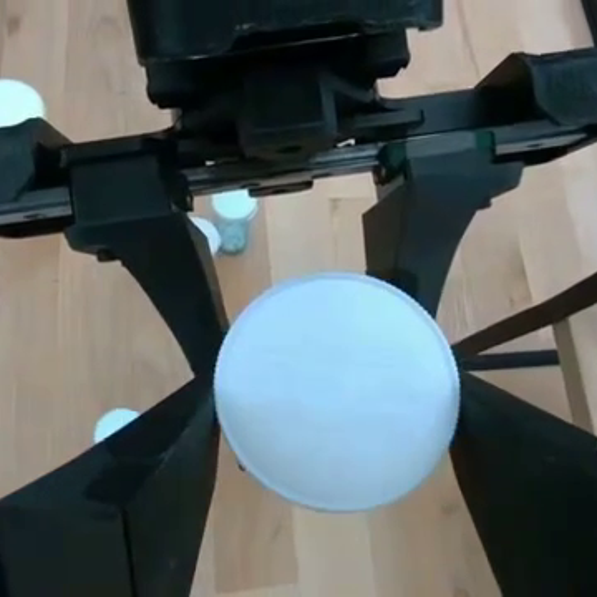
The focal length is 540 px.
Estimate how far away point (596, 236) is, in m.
0.408
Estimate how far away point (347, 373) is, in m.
0.103
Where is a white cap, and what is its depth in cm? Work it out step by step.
Pixel: (335, 382)
Endpoints: (336, 274), (336, 509)
Span in the image = 509 - 274 = 235 px
True span ≈ 4.5 cm
Distance = focal length · true span / span in the image = 540 · 4.5 / 235 = 10.3 cm
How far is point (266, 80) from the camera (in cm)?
11.9
